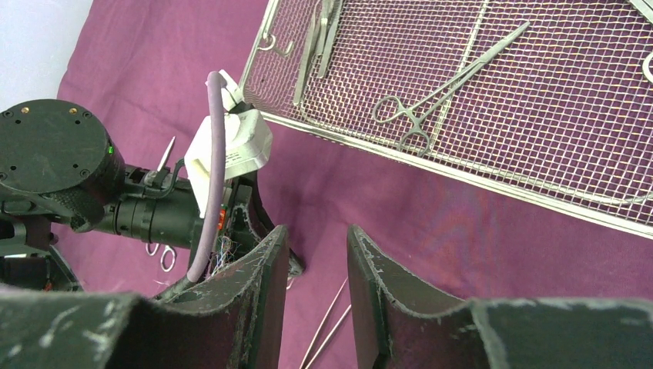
Moving straight along its axis, the tool tip reaches the level of the cloth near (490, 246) after 0.05 m.
Relative to the jaws, the side-to-side position of the cloth is 0.13 m to the right.
